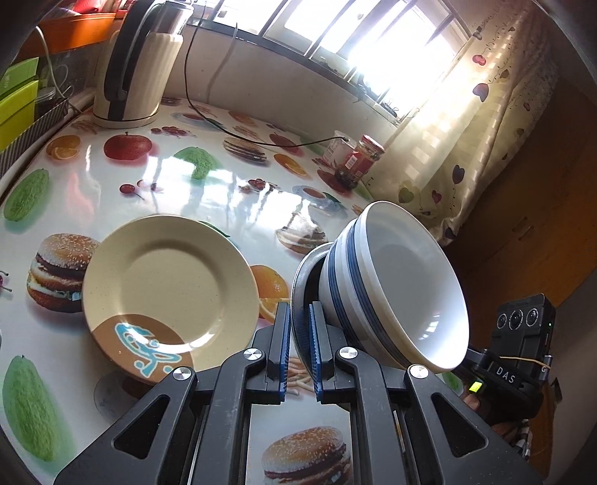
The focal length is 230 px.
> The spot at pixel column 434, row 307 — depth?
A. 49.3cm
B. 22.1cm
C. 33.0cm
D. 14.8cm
D
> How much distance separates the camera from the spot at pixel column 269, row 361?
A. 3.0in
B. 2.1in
A
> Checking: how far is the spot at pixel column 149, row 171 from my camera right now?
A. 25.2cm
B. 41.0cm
A
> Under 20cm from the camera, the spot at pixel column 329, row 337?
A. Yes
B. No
A
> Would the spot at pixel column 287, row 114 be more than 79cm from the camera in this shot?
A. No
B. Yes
A
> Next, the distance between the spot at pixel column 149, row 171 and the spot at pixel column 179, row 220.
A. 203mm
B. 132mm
B
